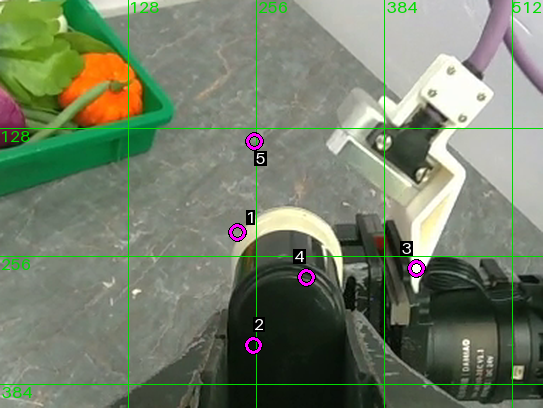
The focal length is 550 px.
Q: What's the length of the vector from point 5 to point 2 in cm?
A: Approx. 55.1 cm
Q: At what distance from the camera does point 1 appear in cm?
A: Approx. 57.2 cm
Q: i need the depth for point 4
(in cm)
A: Approx. 12.4 cm
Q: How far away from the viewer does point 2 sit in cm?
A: Approx. 12.5 cm
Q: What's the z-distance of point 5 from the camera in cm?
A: Approx. 66.6 cm
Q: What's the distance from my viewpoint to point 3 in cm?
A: Approx. 20.9 cm
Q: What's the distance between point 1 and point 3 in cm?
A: Approx. 37.4 cm
